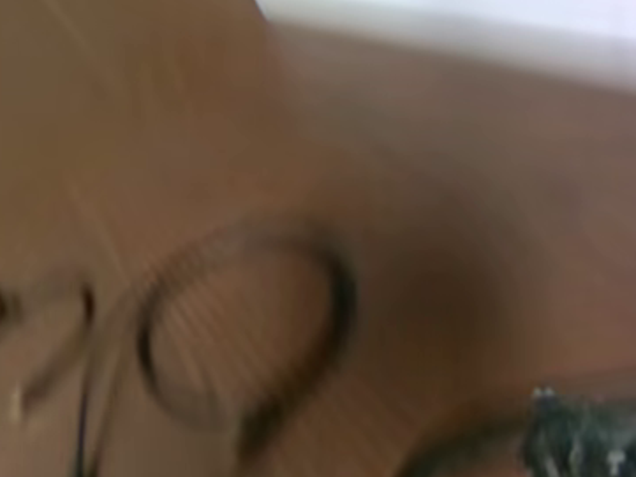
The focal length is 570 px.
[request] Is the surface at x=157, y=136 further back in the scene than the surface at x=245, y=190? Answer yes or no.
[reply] yes
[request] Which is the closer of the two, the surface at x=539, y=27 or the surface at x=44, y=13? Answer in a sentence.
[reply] That would be the surface at x=539, y=27.
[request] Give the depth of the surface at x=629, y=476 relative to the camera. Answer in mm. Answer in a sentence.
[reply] I'd estimate 78 mm.
